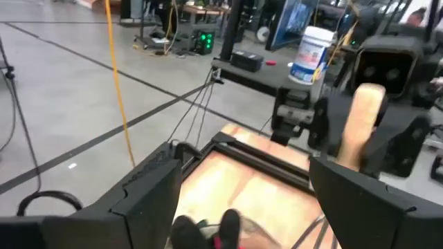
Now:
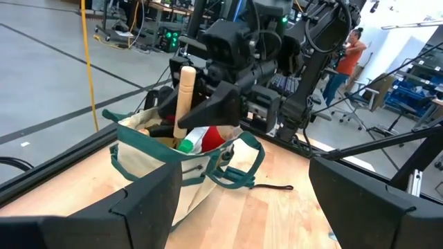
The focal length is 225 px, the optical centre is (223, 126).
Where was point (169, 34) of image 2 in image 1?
[203, 37]
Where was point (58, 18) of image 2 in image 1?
[102, 31]
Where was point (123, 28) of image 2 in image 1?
[159, 34]
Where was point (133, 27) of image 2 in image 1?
[168, 32]
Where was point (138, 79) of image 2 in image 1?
[174, 87]
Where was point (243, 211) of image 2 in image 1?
out of view
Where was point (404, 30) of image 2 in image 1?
out of view
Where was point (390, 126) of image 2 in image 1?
out of view
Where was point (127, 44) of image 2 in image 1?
[163, 51]
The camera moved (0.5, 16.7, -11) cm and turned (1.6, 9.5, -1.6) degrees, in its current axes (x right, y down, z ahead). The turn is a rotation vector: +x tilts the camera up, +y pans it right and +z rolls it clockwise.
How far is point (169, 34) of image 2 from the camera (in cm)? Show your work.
In image 1: (203, 37)
Lens distortion: small
Without the rotation = (203, 37) rotated by (-1.6, -9.5, 1.6) degrees = (167, 41)
Shift in y = 41 - 34 = 7 px, too small to triangulate
Estimated depth ≈ 459.3 cm
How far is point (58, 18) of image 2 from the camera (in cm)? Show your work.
In image 1: (102, 31)
Lens distortion: small
Without the rotation = (102, 31) rotated by (-1.6, -9.5, 1.6) degrees = (54, 24)
Shift in y = 24 - 18 = 6 px, too small to triangulate
Estimated depth ≈ 420.3 cm
